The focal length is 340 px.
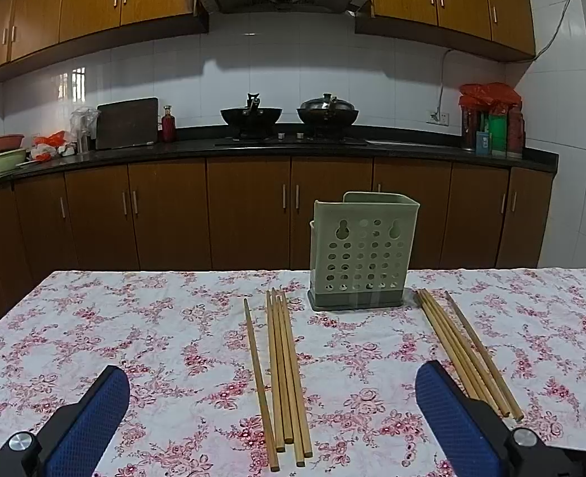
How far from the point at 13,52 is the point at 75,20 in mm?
495

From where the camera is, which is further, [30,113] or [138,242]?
[30,113]

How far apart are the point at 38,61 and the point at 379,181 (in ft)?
7.36

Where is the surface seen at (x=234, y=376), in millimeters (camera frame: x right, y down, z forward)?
(-58, 137, 321)

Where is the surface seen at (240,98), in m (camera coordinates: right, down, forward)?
(-0.304, -0.848, 1.954)

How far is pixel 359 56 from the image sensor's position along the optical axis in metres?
1.92

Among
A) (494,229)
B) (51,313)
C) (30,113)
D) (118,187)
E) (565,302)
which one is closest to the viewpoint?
(51,313)

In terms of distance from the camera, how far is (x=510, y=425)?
24.0cm

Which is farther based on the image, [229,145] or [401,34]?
[401,34]

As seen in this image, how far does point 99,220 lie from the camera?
5.058ft

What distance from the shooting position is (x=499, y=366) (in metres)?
0.33

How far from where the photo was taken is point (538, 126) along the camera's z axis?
1707 mm

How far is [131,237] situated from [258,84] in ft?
3.77

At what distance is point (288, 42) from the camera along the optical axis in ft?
6.13

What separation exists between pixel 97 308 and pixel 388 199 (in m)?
0.44

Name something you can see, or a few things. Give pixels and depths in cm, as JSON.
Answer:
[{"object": "pale green perforated utensil holder", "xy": [358, 251], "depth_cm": 42.8}, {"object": "table", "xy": [173, 329], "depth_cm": 39.4}]

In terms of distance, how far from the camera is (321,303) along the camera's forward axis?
450 mm

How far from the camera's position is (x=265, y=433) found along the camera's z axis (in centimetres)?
25.0
